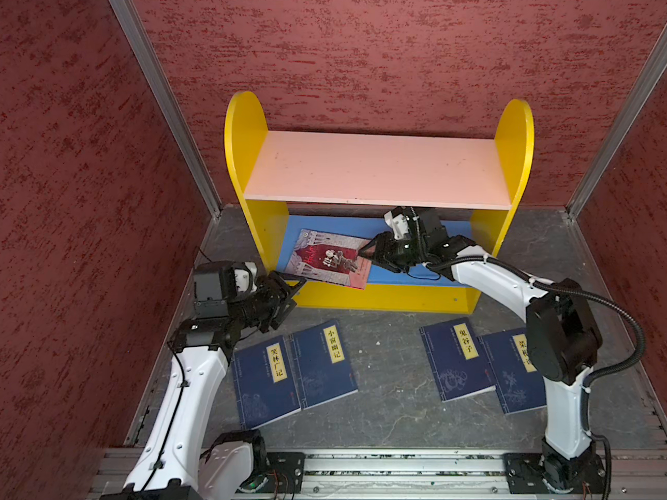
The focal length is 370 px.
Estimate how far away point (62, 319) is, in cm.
66.7
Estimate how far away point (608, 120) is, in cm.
102.7
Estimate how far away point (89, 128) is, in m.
0.728
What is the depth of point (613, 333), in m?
0.992
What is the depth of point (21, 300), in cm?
58.8
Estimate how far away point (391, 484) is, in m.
0.746
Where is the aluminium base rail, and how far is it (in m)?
(330, 471), 0.767 m
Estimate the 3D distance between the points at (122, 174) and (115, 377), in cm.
43.8
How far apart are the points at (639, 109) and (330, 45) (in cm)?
79.9
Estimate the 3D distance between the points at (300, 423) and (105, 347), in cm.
43.4
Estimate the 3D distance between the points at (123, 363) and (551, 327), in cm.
87.1
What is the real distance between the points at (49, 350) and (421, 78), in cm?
93.3
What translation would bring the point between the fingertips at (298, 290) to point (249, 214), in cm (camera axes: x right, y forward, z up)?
-8.0, -7.4, 15.7
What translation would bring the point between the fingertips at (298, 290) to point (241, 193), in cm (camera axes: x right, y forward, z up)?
-7.9, -11.3, 19.1
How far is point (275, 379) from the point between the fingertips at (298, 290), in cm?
23.7
